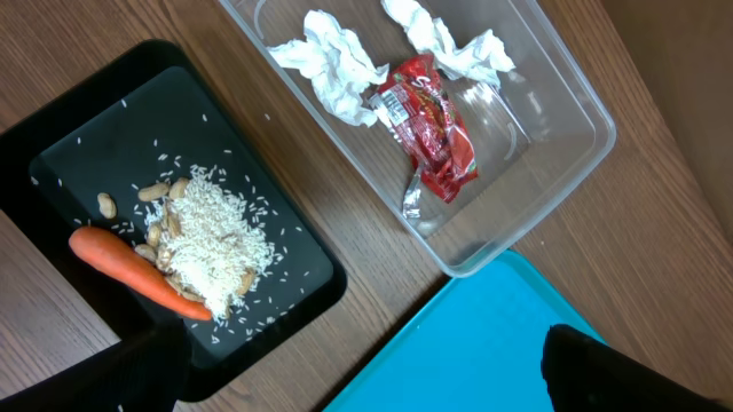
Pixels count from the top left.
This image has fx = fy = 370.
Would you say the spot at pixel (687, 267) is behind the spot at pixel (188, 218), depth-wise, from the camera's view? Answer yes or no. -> Yes.
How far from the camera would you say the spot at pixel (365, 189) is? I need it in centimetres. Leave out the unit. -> 37.2
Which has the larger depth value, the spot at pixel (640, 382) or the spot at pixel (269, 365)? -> spot at pixel (269, 365)
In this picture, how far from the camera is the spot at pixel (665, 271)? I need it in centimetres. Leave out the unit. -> 43.7
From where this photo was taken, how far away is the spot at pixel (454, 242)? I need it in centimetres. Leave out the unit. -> 39.1
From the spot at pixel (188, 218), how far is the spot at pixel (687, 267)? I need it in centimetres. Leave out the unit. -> 55.8
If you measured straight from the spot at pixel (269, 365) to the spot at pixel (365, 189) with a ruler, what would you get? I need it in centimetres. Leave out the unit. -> 20.1
